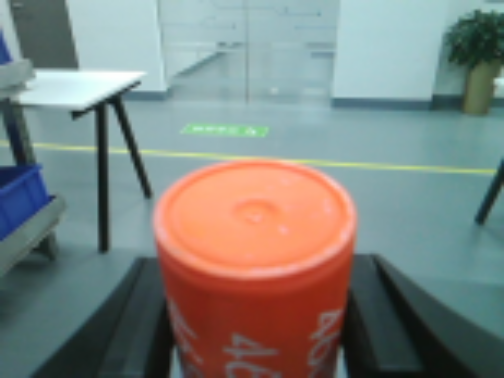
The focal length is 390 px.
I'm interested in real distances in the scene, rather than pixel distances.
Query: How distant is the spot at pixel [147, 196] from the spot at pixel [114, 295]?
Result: 7.5 ft
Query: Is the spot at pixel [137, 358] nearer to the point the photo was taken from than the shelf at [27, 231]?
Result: yes
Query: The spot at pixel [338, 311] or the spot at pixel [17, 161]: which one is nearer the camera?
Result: the spot at pixel [338, 311]
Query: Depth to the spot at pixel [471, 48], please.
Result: 11.3 ft
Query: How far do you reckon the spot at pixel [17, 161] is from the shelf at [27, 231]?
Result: 1.0 ft
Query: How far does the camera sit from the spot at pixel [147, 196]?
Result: 7.5 ft
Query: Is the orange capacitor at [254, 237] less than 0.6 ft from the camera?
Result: yes
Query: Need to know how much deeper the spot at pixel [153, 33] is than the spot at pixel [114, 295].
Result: 13.1 ft
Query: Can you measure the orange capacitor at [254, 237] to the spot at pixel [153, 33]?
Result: 14.4 ft
